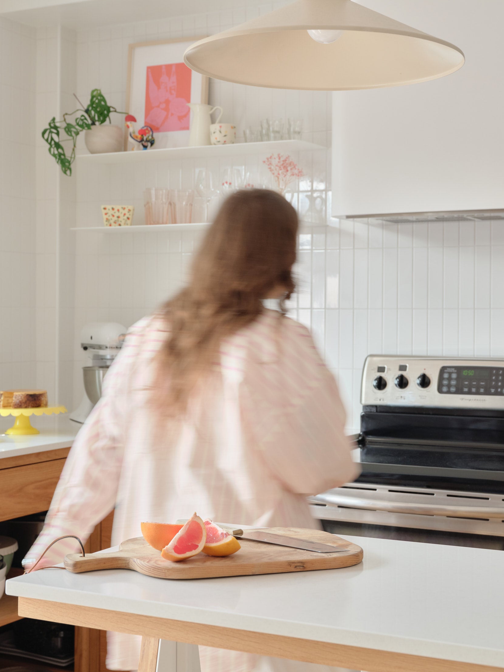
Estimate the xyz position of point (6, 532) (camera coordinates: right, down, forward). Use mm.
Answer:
(-807, 648, 2966)

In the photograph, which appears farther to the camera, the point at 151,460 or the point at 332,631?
the point at 151,460

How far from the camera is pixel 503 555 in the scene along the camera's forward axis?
4.20ft

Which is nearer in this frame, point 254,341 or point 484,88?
point 254,341

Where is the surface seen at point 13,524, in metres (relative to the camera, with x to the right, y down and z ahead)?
(-0.78, 0.62, 2.93)

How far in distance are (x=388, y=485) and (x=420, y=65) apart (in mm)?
1206

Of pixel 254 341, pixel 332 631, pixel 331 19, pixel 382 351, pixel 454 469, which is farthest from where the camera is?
pixel 382 351

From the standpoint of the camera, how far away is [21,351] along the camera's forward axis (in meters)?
3.42

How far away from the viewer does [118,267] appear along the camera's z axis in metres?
3.42

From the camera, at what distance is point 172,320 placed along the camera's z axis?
1.51 meters

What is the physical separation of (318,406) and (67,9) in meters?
2.34

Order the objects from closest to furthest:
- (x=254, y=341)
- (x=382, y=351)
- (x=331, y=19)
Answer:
1. (x=331, y=19)
2. (x=254, y=341)
3. (x=382, y=351)

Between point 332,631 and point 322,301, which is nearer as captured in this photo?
point 332,631

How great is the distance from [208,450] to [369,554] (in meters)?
0.33

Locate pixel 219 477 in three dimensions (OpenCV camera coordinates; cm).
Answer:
(-5, 24, 149)

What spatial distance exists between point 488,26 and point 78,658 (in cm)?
217

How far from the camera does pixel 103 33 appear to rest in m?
3.43

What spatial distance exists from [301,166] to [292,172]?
38 millimetres

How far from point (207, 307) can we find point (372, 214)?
1228 mm

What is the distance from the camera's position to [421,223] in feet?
9.46

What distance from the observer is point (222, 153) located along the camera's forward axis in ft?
10.4

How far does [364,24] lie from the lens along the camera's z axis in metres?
1.14

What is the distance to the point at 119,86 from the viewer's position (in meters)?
3.40
